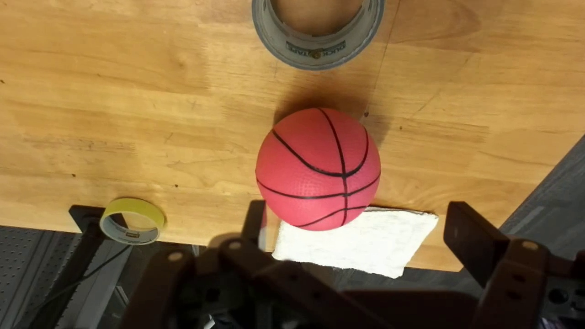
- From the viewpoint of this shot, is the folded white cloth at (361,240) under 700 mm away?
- yes
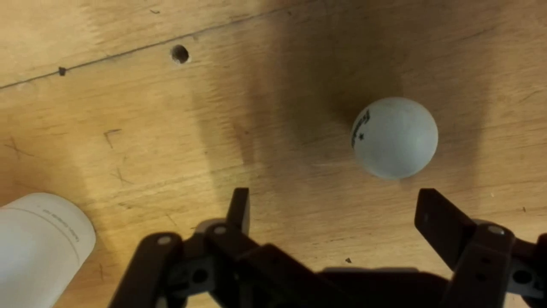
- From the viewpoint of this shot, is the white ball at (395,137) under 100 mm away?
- no
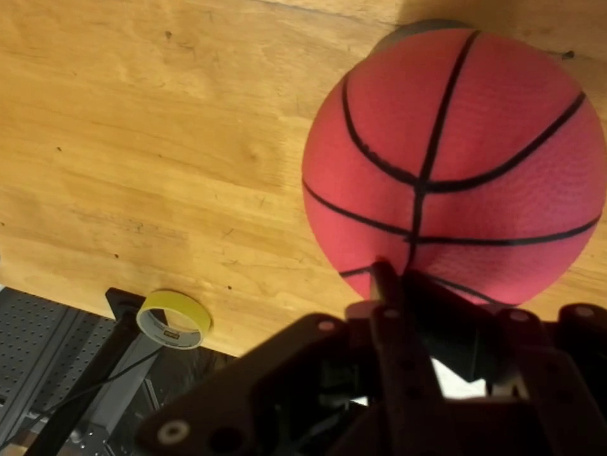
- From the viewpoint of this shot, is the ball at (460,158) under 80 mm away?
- no
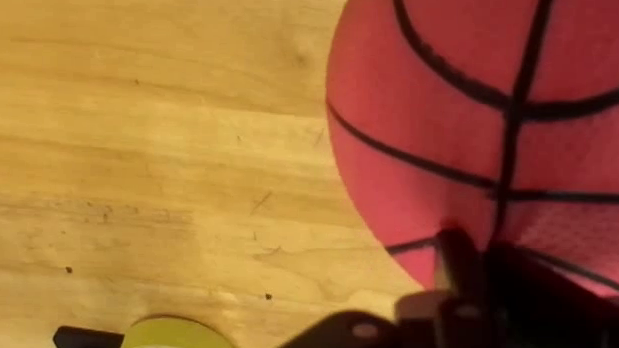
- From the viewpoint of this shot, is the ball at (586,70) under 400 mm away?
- yes
